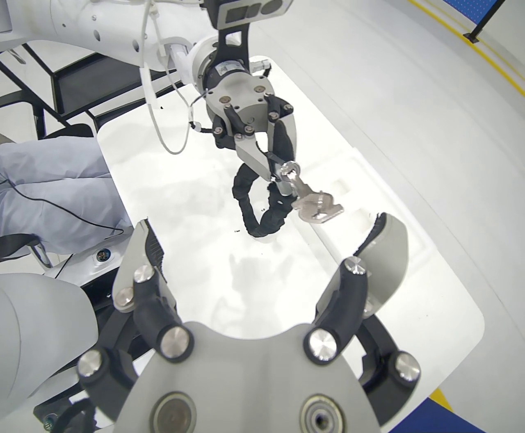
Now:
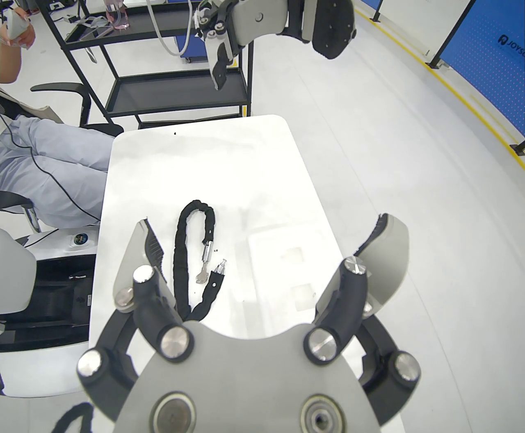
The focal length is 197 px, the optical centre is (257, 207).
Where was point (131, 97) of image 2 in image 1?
[76, 90]
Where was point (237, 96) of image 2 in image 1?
hidden
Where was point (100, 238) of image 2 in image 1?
hidden
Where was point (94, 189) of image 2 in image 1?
[99, 198]
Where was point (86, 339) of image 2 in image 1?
hidden
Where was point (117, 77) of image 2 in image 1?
[52, 73]
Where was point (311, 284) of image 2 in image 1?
[362, 208]
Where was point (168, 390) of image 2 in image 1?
on the gripper
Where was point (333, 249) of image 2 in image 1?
[371, 170]
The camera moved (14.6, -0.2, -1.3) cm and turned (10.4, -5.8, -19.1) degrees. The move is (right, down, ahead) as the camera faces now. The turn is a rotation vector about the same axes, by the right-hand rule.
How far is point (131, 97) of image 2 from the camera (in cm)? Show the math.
Match in image 1: (76, 90)
Lens distortion: too large to triangulate
Estimated depth ≈ 103.7 cm
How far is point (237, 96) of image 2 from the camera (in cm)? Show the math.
Match in image 1: hidden, so can't triangulate
Estimated depth ≈ 106.3 cm
